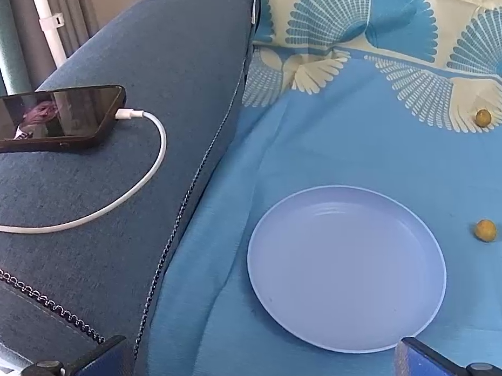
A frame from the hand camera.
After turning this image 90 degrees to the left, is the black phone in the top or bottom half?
bottom
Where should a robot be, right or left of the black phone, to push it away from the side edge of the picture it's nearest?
left
